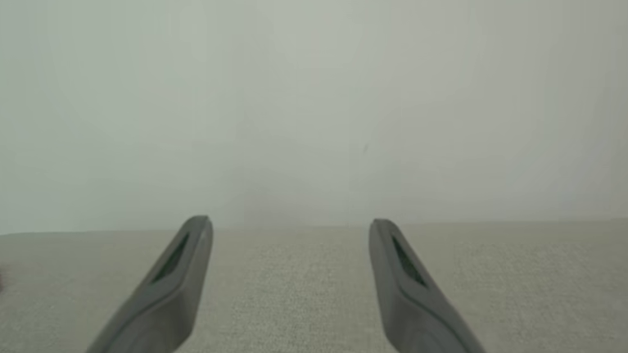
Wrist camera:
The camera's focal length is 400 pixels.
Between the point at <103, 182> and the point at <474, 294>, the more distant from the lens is the point at <103, 182>.
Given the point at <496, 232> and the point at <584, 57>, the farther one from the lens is the point at <584, 57>.
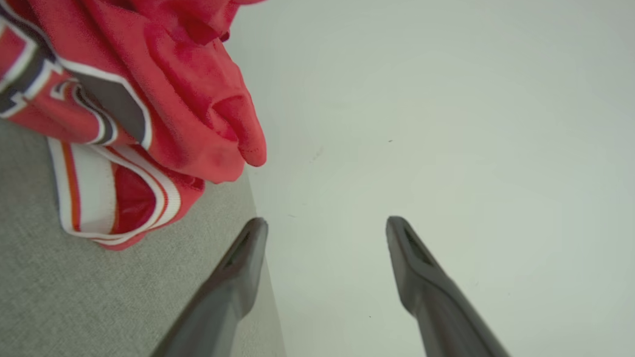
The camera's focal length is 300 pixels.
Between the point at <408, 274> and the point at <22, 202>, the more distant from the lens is the point at <22, 202>.
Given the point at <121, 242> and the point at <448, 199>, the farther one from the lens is the point at <448, 199>.
